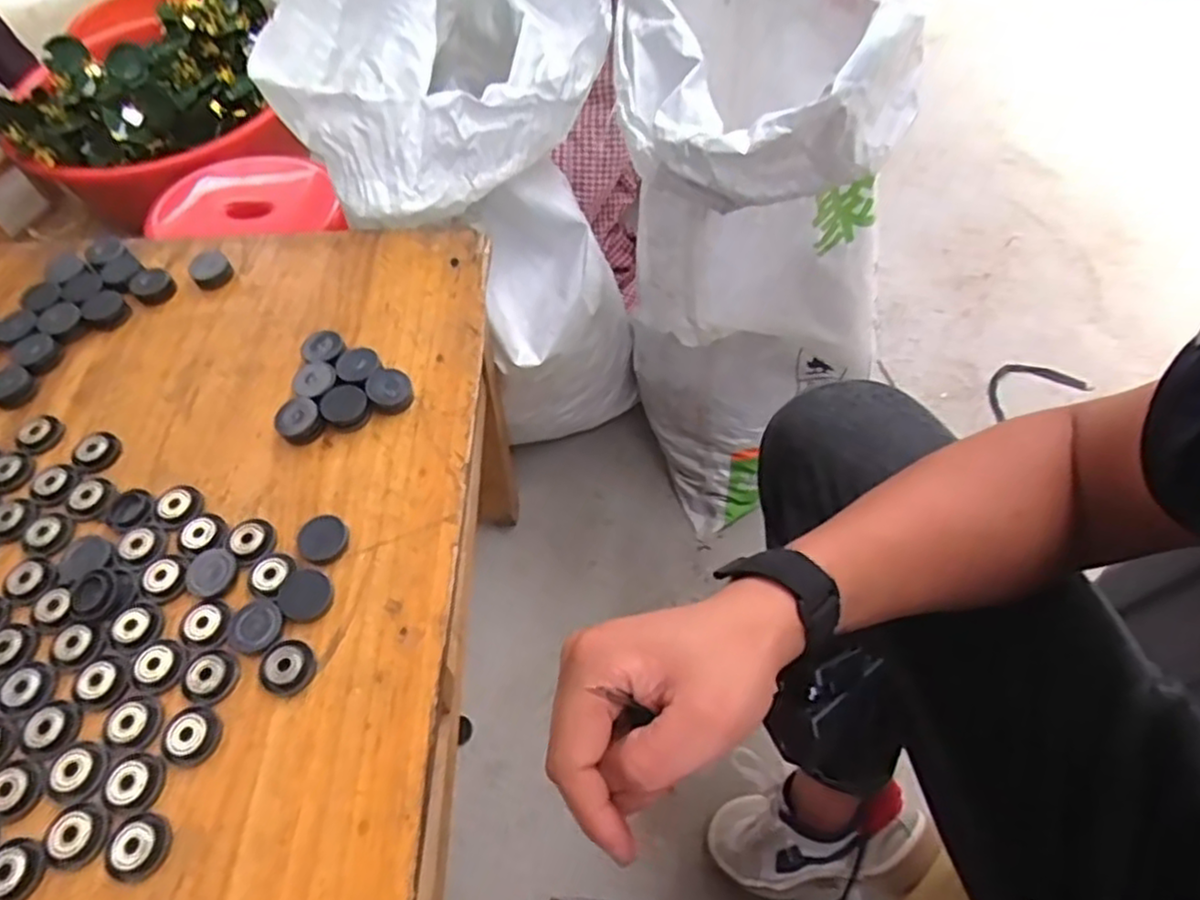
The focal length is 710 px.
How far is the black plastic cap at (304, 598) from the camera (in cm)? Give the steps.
Endpoints: (275, 596), (334, 596)
Real size ≈ 3.7 cm
Apparent size = 334 - 275 = 59 px
Distance from the camera = focal length · real size / apparent size = 710 · 3.7 / 59 = 44.5 cm
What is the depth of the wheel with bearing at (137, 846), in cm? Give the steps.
Endpoints: (137, 815), (137, 879)
Real size ≈ 3.4 cm
Apparent size = 879 - 815 = 64 px
Distance from the camera = focal length · real size / apparent size = 710 · 3.4 / 64 = 37.7 cm
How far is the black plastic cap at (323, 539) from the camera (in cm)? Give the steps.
Endpoints: (296, 539), (349, 539)
Real size ≈ 3.5 cm
Apparent size = 349 - 296 = 53 px
Distance from the camera = focal length · real size / apparent size = 710 · 3.5 / 53 = 46.9 cm
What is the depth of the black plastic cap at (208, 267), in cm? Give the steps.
Endpoints: (192, 280), (228, 259)
Real size ≈ 3.6 cm
Apparent size = √((228 - 192)² + (280 - 259)²) = 42 px
Distance from the camera = focal length · real size / apparent size = 710 · 3.6 / 42 = 60.9 cm
